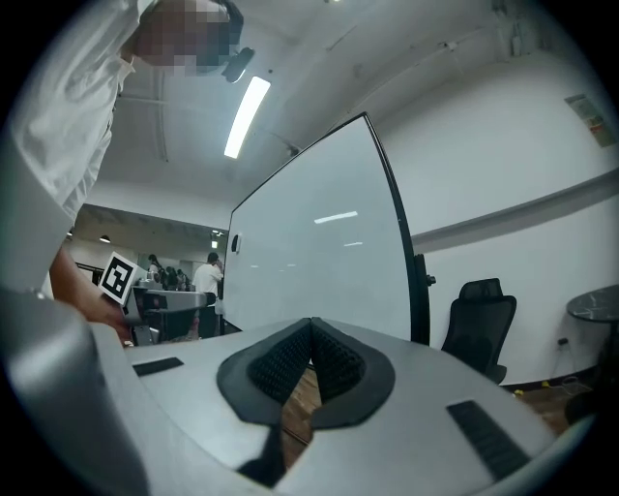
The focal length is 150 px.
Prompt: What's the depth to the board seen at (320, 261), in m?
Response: Roughly 0.471 m from the viewpoint.

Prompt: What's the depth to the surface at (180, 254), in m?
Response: Roughly 4.194 m from the viewpoint.

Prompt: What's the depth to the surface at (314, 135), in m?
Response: Roughly 2.016 m from the viewpoint.

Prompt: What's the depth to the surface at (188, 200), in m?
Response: Roughly 2.396 m from the viewpoint.

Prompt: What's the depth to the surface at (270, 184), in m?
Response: Roughly 0.802 m from the viewpoint.

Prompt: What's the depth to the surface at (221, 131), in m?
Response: Roughly 1.782 m from the viewpoint.

